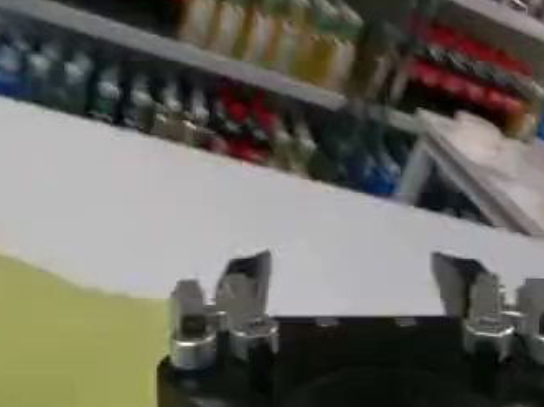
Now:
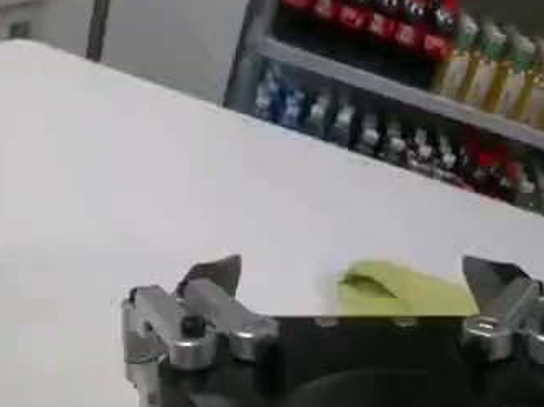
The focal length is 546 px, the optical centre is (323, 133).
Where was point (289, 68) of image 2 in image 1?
[11, 14]
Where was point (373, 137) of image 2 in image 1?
[112, 91]
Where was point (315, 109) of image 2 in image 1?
[40, 60]
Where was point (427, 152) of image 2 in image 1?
[176, 106]
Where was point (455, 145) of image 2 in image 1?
[209, 99]
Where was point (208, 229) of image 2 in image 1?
out of view
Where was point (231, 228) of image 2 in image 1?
out of view
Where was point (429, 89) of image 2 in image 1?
[172, 37]
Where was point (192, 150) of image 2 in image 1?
out of view
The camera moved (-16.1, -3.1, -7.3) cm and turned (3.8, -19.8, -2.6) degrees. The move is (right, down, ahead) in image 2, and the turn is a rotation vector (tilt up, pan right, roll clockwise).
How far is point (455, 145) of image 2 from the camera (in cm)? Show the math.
Same point in image 1: (209, 99)
Lens distortion: small
With the camera's turn undone = (209, 99) rotated by (-3.8, 19.8, 2.6) degrees = (401, 135)
Parallax in x = 401 - 455 = -54 px
Pixels from centre = 401 - 323 = 78 px
Depth = (focal length * move right - pixels from centre * move ahead) / parallax = (546 * (-16.1) - 78 * (-7.3)) / (-54) = (-8790.6 - (-569.4)) / (-54) = -8221.2 / (-54) = 152.2 cm
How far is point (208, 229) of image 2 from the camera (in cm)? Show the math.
Same point in image 1: out of view, so can't triangulate
Depth by eye ~ 43.3 cm
